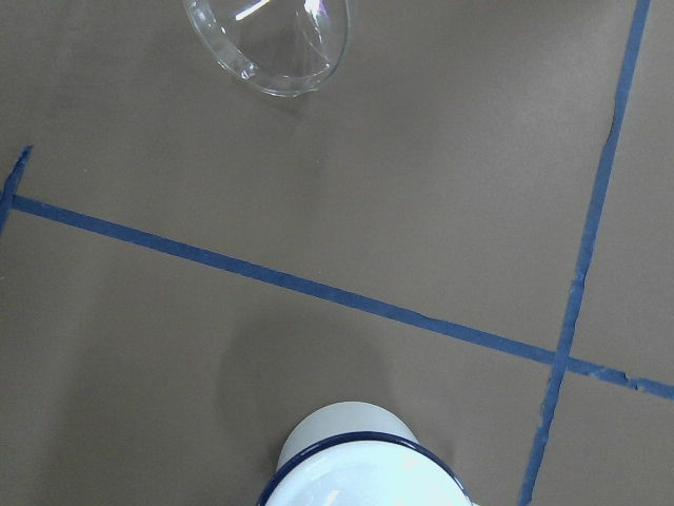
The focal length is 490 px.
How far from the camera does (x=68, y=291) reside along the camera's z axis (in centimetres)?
33.2

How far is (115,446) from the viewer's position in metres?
0.327

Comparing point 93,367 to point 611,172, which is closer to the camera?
point 93,367

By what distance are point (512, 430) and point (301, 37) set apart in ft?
1.031

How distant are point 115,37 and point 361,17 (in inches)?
6.93

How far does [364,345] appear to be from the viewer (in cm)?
33.8

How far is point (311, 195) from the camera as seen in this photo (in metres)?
0.343

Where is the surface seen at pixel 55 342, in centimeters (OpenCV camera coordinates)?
(-19.0, 5.9, 33.0)

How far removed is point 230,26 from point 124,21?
0.074m

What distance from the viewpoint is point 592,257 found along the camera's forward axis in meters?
0.348

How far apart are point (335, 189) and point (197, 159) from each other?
99 mm

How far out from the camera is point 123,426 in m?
0.328

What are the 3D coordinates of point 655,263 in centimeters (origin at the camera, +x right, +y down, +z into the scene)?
(22.9, 0.6, 35.0)

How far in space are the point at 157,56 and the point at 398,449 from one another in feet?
0.993

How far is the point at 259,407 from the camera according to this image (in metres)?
0.333

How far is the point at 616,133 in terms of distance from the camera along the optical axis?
355 mm

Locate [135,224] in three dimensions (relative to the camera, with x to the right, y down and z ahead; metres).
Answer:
(-0.139, -0.021, 0.337)

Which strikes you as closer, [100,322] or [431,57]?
[100,322]

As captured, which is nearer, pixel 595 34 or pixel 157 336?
pixel 157 336

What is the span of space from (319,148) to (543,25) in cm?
18.9

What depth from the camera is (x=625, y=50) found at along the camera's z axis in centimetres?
36.0
